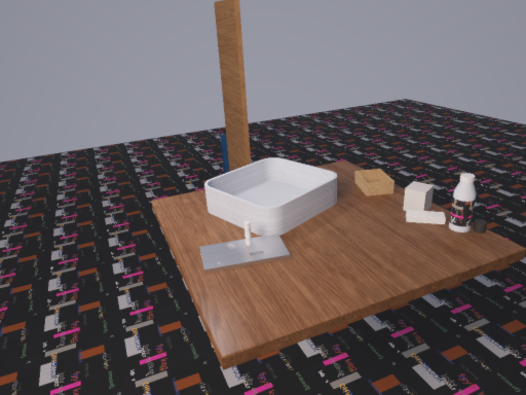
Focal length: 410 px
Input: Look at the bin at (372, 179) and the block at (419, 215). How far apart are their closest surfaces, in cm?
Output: about 15 cm
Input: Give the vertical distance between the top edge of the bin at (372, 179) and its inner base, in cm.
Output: about 4 cm
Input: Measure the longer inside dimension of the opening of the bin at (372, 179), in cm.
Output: about 10 cm
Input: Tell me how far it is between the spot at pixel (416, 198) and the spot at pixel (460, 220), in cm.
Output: about 13 cm
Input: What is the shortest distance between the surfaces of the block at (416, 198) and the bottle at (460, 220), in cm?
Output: about 7 cm
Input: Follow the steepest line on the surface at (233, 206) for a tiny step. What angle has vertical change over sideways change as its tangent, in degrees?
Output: about 90 degrees
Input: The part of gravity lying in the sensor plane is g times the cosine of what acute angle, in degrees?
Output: about 24 degrees
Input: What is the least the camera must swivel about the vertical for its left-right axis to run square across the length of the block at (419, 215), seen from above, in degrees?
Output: about 73 degrees
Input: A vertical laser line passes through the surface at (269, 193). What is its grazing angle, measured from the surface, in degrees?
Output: about 90 degrees
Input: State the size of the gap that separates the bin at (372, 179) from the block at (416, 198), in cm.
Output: about 7 cm
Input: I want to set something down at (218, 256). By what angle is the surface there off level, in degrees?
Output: about 0 degrees
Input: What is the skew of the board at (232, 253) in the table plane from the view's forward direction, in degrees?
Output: about 78 degrees
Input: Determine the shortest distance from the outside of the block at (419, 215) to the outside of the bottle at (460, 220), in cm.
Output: about 1 cm
